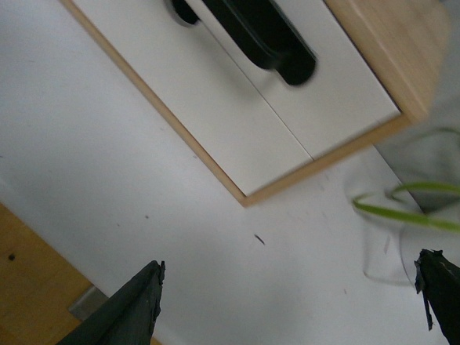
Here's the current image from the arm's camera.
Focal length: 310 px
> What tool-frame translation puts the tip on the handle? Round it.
0in left, 2in up, 6in forward
